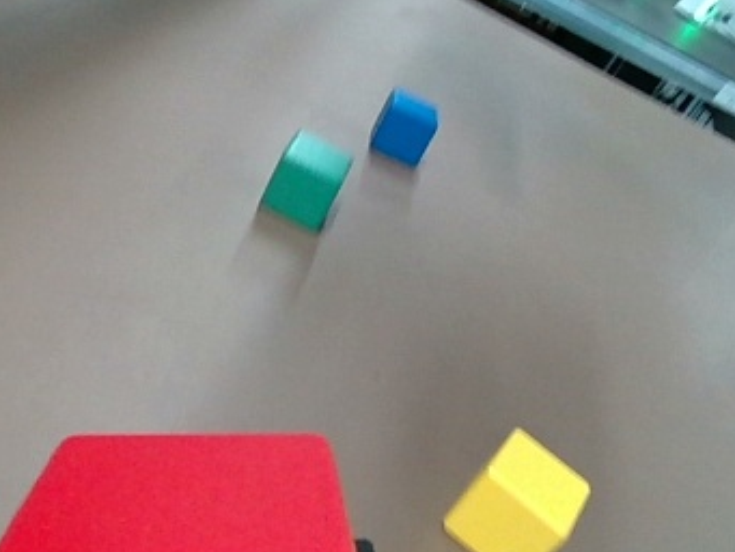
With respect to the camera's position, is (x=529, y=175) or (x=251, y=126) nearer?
(x=251, y=126)

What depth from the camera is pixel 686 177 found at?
1244 millimetres

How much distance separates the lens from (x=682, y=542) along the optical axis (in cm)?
55.6

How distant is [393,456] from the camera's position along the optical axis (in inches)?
19.22

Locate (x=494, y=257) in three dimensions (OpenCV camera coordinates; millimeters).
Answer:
(109, -16, 758)

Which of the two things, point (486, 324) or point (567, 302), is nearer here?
point (486, 324)

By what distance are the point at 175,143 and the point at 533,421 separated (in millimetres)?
340

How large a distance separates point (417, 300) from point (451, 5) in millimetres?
981

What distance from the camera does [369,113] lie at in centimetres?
89.7

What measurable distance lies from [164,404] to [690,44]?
2.243 meters

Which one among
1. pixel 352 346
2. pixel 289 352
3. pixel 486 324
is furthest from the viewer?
pixel 486 324

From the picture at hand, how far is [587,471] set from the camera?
567mm

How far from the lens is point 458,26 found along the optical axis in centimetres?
137.0

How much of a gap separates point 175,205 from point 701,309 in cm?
55.4

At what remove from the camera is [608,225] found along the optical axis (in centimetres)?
95.3

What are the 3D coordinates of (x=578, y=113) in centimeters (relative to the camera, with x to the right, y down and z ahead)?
(30.4, -23.9, 127.5)

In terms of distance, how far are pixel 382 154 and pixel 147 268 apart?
36.5 cm

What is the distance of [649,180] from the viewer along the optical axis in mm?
1155

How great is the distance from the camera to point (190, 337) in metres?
0.483

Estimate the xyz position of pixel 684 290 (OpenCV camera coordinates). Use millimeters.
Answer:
(317, 14, 899)

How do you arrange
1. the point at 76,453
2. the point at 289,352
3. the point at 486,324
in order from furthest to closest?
1. the point at 486,324
2. the point at 289,352
3. the point at 76,453

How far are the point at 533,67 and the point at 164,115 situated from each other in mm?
838

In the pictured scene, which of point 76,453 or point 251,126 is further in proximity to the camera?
point 251,126
